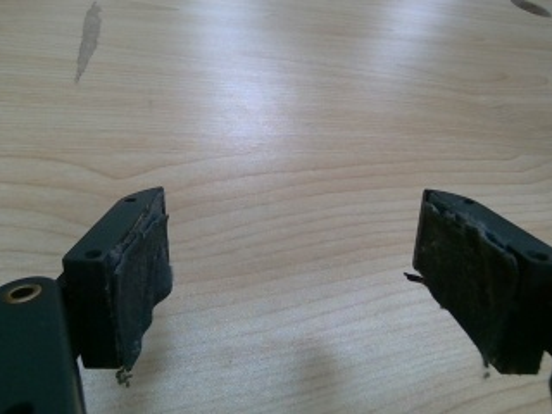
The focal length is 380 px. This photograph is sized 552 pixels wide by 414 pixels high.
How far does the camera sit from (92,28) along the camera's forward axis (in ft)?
0.693

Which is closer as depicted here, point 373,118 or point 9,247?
point 9,247

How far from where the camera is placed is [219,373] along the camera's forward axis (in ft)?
0.355

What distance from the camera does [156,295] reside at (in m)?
0.089

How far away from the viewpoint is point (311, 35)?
271mm

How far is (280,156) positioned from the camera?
0.579 feet

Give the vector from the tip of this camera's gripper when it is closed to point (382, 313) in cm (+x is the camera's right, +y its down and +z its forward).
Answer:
(3.4, 3.6, 2.3)

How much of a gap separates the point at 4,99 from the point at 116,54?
0.064 metres

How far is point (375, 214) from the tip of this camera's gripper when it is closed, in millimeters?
67

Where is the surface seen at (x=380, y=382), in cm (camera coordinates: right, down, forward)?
(3.2, 5.5, 11.8)

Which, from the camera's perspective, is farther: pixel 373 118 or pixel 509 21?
pixel 509 21

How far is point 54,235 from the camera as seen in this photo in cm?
12.3

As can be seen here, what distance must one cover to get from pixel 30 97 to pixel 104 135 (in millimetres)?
42

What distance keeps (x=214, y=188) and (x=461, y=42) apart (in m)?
0.288

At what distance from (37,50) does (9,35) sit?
2.0 centimetres

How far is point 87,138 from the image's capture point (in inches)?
6.09

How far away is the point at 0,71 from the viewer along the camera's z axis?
0.169 metres

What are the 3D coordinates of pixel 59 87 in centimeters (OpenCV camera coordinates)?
(-10.3, -5.7, 17.2)

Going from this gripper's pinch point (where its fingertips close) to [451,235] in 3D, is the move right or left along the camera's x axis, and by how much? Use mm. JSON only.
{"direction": "right", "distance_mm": 36}

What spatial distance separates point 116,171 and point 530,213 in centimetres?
19.7

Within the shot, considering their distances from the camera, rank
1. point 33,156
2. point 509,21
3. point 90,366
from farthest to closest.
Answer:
point 509,21 → point 33,156 → point 90,366

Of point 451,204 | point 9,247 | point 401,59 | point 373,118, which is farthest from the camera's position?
point 401,59

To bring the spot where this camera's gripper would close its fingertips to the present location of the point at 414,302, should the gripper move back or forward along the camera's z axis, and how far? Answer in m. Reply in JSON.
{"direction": "forward", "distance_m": 0.029}

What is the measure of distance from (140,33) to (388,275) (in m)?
0.195

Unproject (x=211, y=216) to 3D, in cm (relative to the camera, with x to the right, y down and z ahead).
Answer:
(-2.5, 0.4, 14.4)

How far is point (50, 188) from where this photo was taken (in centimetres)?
13.4
